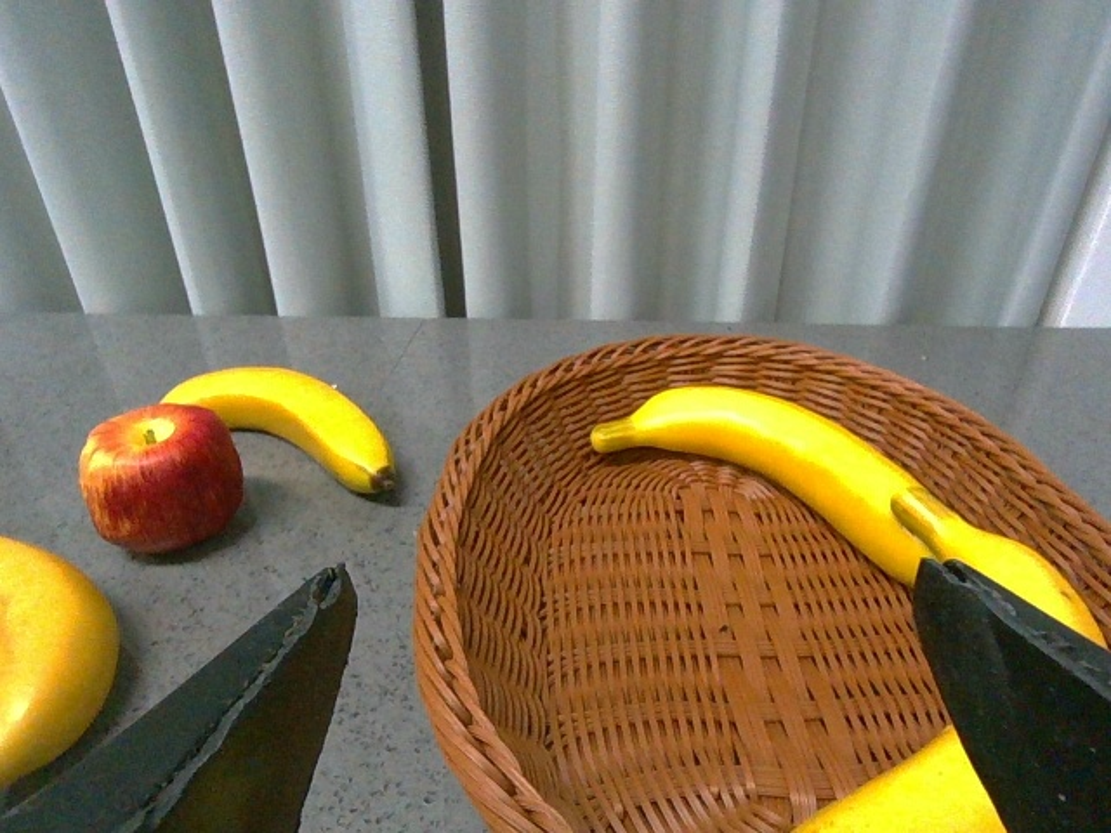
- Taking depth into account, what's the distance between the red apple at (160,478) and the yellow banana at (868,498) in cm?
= 32.4
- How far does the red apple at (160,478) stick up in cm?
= 6.4
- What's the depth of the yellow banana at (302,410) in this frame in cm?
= 40.7
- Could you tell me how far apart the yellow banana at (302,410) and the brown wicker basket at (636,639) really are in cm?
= 24.0
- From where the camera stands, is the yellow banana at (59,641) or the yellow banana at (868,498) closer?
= yellow banana at (59,641)
